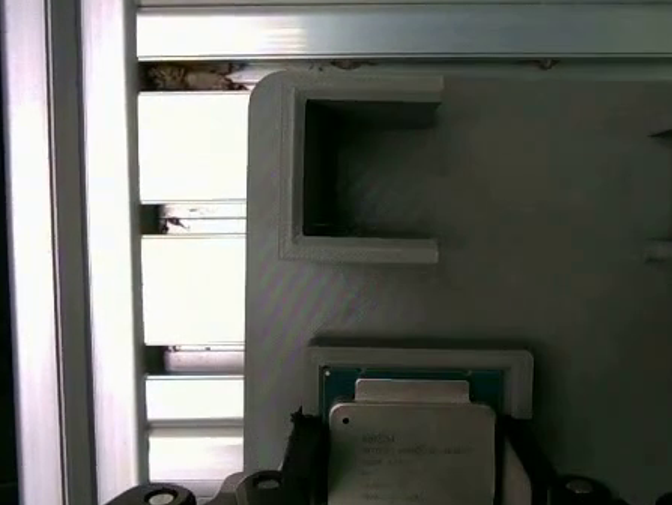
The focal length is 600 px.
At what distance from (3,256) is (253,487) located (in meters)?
1.068

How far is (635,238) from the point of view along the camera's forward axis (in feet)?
0.510

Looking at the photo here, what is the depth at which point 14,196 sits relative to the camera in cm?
17.2

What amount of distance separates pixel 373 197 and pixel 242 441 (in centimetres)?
7.9

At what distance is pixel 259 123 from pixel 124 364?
0.079 meters

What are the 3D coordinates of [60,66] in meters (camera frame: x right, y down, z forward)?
(-0.077, -0.052, 0.170)

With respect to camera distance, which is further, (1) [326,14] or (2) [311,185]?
(1) [326,14]

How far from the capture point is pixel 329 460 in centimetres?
14.8

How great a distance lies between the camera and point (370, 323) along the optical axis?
0.163m

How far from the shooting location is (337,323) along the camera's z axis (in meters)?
0.163

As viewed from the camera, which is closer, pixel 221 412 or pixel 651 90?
pixel 651 90

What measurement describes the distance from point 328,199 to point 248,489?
0.247 ft

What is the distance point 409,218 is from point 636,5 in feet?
0.286

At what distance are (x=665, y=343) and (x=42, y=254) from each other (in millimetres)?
175

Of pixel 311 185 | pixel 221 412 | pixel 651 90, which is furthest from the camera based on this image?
pixel 221 412

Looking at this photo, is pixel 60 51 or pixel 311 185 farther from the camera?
pixel 60 51

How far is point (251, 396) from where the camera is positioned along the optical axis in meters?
0.167

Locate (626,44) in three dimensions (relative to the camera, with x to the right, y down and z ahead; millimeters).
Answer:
(81, -58, 159)

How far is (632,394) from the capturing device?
0.159 m

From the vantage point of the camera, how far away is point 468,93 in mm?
157

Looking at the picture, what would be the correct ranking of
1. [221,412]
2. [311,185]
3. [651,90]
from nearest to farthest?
[311,185] → [651,90] → [221,412]

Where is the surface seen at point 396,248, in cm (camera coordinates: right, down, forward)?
(1.3, -0.1, 12.4)

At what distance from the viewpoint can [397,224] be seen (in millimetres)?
160
